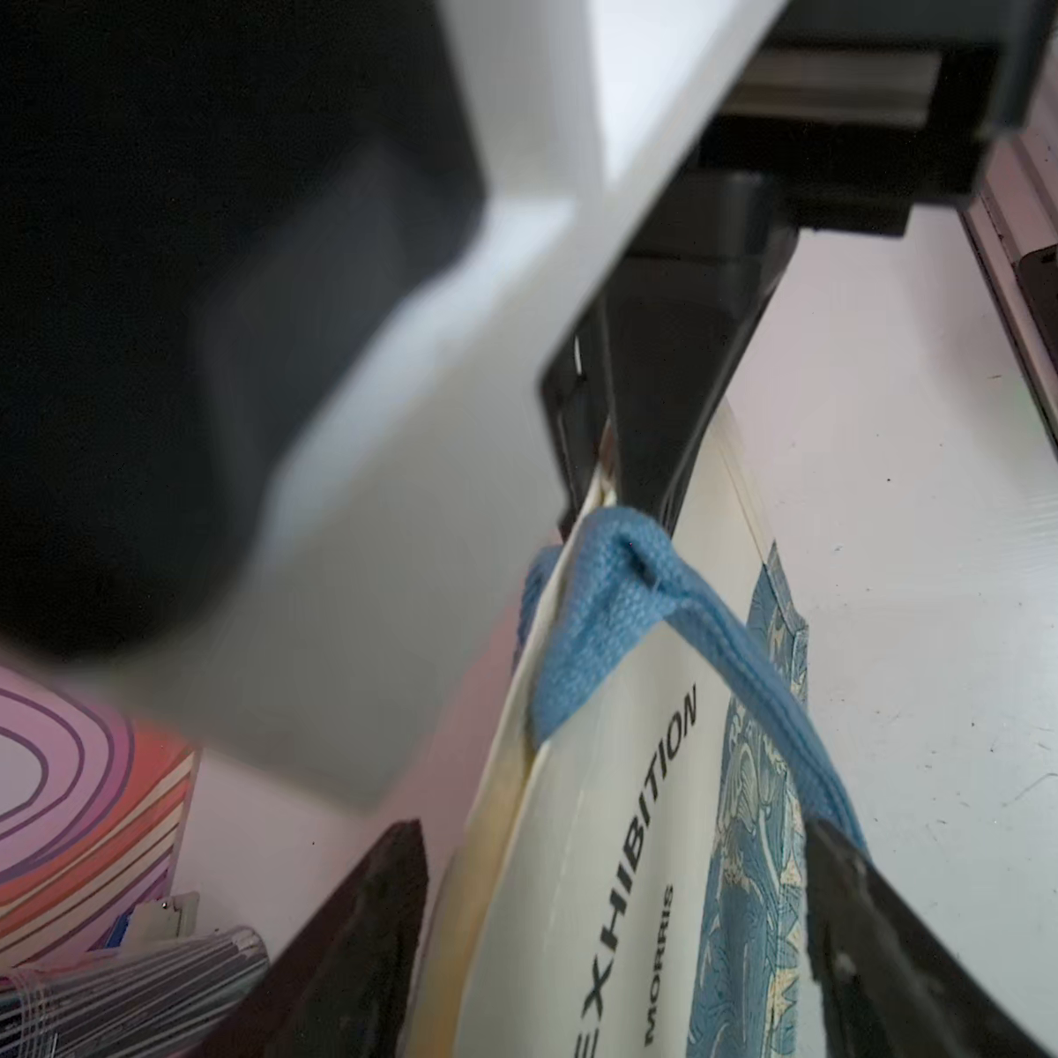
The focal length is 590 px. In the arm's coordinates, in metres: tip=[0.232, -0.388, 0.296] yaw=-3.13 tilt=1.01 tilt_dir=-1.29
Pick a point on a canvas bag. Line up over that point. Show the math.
Canvas bag: pixel (589, 942)
Spot straight below the gripper: (811, 853)
Error right in the picture ~ -0.012 m
Error up in the picture ~ -0.013 m
Picture right, in the arm's axes = (cos(yaw), sin(yaw)) = (cos(-3.13), sin(-3.13)) = (-1.000, -0.012)
Picture up, in the arm's axes = (-sin(yaw), cos(yaw)) = (0.012, -1.000)
Move = error right * picture right + error up * picture up = -0.012 * (-1.000, -0.012) + (-0.013) * (0.012, -1.000) = (0.012, 0.013) m
Target = tip + move = (0.232, -0.388) + (0.012, 0.013) = (0.244, -0.375) m
Length of the move = sqrt(0.012**2 + 0.013**2) = 0.018 m
Lined up to begin with (within 0.02 m)? 0.018 < 0.02, so yes
